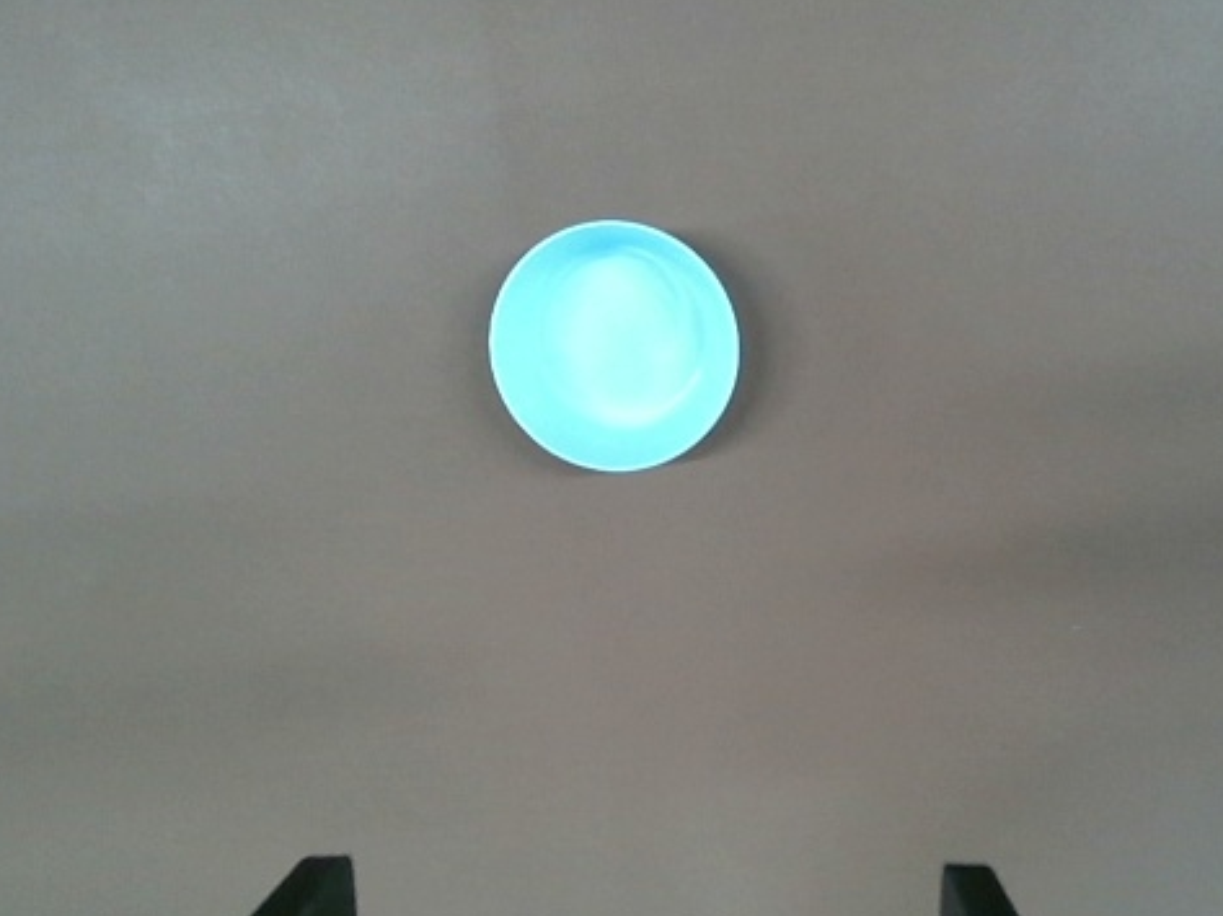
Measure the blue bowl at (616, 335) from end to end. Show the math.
Real size ≈ 12.1 cm
Edges: (489, 345), (738, 345)
Size in the image = 738 - 489 = 249 px
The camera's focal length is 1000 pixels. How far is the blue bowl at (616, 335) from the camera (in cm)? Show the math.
Distance = focal length × real size / size in the image = 1000 × 12.1 / 249 = 48.6 cm
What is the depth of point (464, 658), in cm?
57.9
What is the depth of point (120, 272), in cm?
51.3
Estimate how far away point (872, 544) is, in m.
0.56
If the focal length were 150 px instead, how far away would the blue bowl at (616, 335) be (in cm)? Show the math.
Distance = focal length × real size / size in the image = 150 × 12.1 / 249 = 7.3 cm
